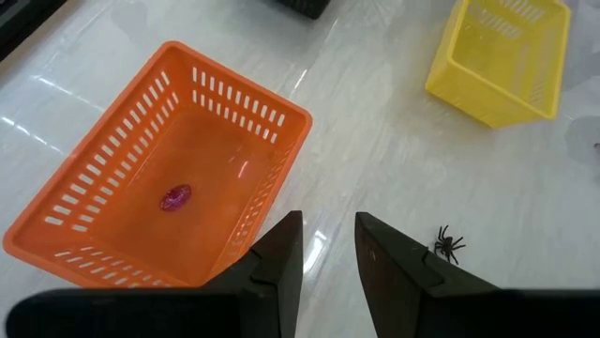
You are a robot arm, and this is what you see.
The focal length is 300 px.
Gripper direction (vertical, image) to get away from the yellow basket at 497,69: down.
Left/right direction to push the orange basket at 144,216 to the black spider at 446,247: right.
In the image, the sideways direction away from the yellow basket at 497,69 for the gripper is left.
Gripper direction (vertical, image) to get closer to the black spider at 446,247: down.
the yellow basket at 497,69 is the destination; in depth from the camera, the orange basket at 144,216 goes farther
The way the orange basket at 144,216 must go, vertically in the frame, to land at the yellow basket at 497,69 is up.
